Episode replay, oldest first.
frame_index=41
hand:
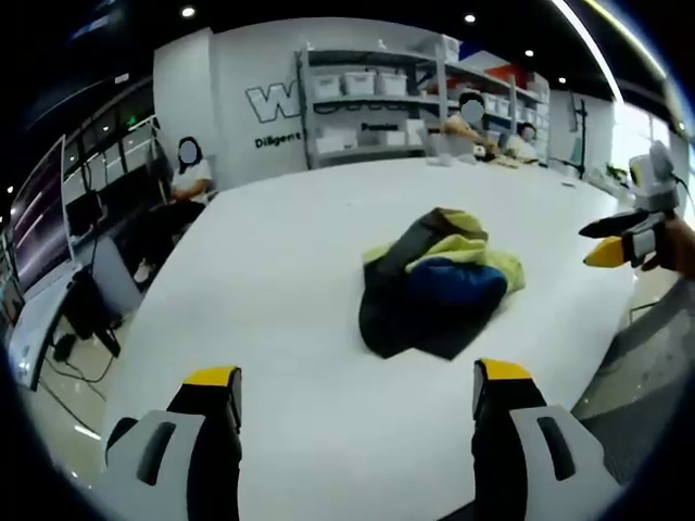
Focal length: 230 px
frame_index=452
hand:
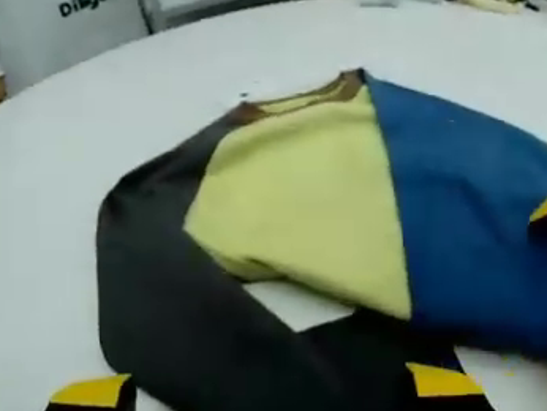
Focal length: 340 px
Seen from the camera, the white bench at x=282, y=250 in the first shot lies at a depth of 16.1 inches.
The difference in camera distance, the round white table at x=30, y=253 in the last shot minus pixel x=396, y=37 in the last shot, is -11.8 inches.
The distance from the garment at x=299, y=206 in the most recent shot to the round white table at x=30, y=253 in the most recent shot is 8.3 inches.
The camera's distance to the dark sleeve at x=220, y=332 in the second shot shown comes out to 5.7 inches.
